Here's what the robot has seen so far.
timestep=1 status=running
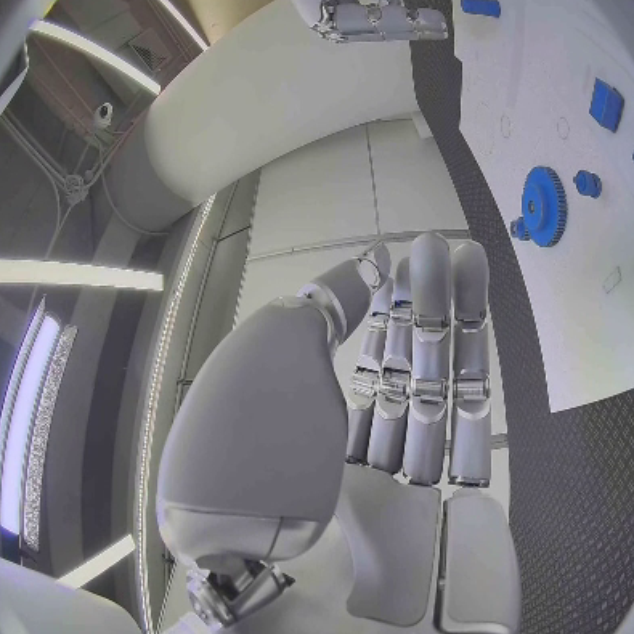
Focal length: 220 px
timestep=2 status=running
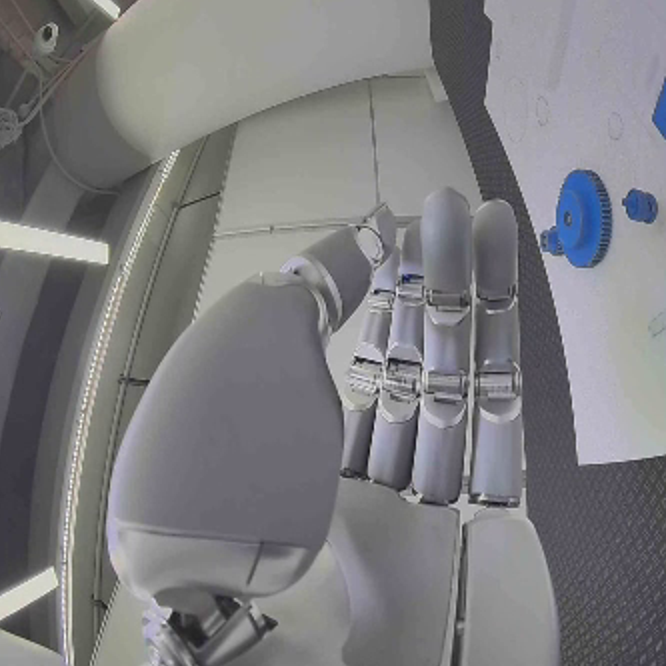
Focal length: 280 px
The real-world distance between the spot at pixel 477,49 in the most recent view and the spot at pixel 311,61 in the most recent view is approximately one thousand one hundred forty millimetres.
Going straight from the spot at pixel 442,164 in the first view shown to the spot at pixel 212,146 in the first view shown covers one thousand four hundred fifty-six millimetres.
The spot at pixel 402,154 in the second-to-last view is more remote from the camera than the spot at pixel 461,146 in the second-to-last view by nine hundred seven millimetres.
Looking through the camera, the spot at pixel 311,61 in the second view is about one thousand eighty-seven millimetres away.
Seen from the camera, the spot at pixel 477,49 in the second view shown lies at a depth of two hundred eighty-five millimetres.
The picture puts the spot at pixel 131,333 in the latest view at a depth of one thousand three hundred ninety-four millimetres.
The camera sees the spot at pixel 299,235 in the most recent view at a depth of one thousand one hundred fifty-nine millimetres.
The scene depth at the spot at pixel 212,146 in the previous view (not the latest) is one thousand two hundred twenty-nine millimetres.
